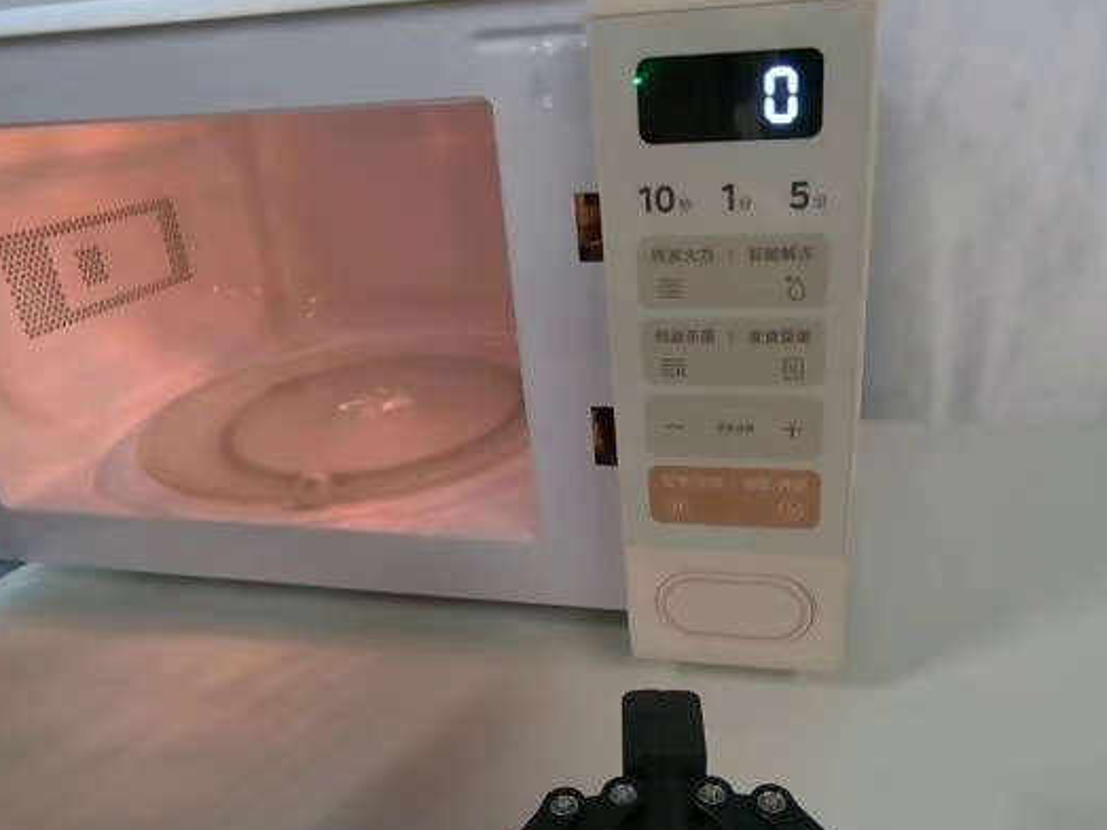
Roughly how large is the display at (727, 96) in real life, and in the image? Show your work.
Actual size ≈ 5.1 cm
Edge pixels: (638, 99), (820, 93)
Size in pixels = √((820 - 638)² + (99 - 93)²) = 182 px
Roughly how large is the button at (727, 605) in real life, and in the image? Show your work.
Actual size ≈ 5.7 cm
Edge pixels: (656, 602), (810, 610)
Size in pixels = √((810 - 656)² + (610 - 602)²) = 154 px
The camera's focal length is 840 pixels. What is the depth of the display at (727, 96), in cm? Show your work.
Depth = focal length × actual size / size in pixels = 840 × 5.1 / 182 = 23.5 cm
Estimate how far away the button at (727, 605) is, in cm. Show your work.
Depth = focal length × actual size / size in pixels = 840 × 5.7 / 154 = 31.1 cm
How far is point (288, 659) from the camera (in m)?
0.358
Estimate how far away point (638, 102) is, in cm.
24.0
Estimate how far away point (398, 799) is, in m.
0.287
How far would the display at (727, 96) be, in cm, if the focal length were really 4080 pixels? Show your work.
Depth = focal length × actual size / size in pixels = 4080 × 5.1 / 182 = 114.3 cm
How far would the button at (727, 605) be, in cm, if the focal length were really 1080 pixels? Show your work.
Depth = focal length × actual size / size in pixels = 1080 × 5.7 / 154 = 40.0 cm
